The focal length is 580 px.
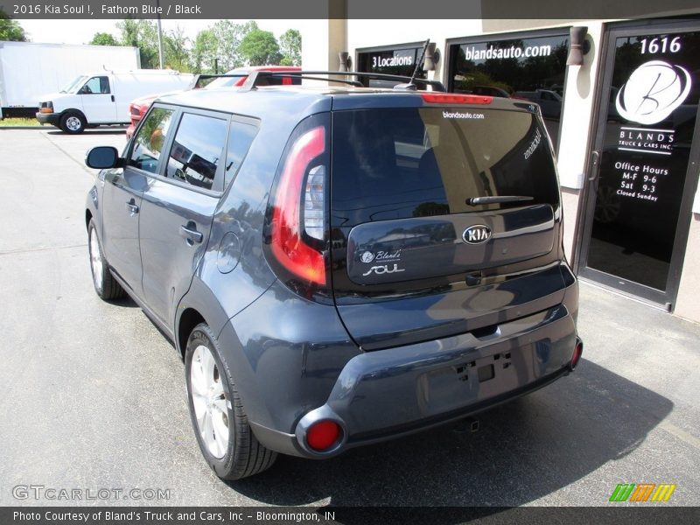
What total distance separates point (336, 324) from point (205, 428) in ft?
3.54

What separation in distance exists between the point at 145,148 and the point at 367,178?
2.18 meters

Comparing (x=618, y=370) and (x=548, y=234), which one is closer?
(x=548, y=234)

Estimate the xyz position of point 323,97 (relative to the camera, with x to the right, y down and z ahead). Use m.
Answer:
(-0.11, -0.67, 2.34)

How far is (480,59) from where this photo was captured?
7121 millimetres

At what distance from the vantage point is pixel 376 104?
7.76 feet

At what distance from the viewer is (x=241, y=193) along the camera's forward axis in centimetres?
253

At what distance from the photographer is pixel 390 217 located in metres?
2.30

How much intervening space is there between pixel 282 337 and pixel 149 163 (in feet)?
6.83

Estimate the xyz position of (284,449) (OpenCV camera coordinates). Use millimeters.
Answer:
(-258, 739, 2283)

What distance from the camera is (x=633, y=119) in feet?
17.3

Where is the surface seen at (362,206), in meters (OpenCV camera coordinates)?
(0.05, -0.22, 2.27)

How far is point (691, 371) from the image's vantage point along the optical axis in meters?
4.04

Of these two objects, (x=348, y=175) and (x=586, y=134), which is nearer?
(x=348, y=175)

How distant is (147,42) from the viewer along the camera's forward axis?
212 ft

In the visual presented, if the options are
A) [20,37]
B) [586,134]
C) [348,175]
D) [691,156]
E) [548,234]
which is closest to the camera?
[348,175]

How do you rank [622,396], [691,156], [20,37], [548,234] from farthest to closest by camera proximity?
[20,37]
[691,156]
[622,396]
[548,234]

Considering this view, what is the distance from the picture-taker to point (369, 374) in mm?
2195

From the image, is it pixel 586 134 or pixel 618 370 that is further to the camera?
pixel 586 134

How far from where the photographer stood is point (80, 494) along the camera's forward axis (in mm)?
2646

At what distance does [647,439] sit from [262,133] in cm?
265

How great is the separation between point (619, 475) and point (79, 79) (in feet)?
78.2

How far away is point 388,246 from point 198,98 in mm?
1740
